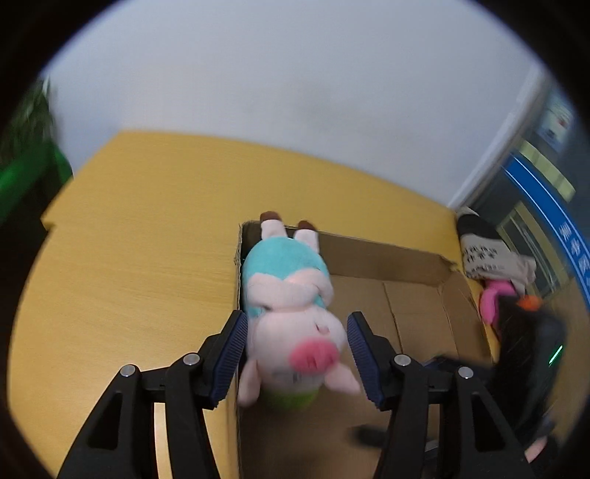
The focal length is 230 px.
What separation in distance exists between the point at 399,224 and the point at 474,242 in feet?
1.05

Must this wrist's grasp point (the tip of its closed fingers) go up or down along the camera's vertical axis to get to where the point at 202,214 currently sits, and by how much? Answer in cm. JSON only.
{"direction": "up", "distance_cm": 10.2}

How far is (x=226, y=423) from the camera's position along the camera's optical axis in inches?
7.17

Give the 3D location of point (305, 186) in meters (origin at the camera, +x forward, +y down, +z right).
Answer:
(0.512, -0.160, 0.023)

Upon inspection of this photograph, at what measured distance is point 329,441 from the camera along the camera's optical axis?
19.6 cm

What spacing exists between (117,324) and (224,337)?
8.55 inches

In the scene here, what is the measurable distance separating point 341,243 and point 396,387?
0.26m

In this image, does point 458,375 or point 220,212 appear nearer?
point 458,375

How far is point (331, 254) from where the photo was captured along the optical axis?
1.083ft

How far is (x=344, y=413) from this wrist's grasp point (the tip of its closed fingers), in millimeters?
194

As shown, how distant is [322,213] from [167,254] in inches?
12.22

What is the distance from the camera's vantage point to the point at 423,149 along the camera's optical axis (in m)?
0.64

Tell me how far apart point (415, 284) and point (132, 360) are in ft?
1.61

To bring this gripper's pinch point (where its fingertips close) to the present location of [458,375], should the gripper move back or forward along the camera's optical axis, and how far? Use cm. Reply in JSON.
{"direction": "back", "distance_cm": 6.9}

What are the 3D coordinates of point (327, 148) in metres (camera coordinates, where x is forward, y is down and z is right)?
(0.638, -0.327, 0.095)

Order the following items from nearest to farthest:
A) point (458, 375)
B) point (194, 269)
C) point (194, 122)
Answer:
point (458, 375)
point (194, 269)
point (194, 122)

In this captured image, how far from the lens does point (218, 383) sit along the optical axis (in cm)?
7.1

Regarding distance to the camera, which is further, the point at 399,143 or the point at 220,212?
the point at 399,143

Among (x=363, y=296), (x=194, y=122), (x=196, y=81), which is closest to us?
(x=363, y=296)

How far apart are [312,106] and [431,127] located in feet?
1.34

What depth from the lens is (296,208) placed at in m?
0.45

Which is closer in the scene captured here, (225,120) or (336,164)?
(225,120)

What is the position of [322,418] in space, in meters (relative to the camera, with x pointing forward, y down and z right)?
(0.214, 0.190, 0.031)

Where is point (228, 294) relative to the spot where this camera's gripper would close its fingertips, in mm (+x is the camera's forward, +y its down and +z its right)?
(154, 17, -88)

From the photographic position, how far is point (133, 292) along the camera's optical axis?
9.16 inches

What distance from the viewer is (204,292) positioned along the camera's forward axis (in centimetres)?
27.4

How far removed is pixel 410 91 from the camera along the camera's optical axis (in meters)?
0.47
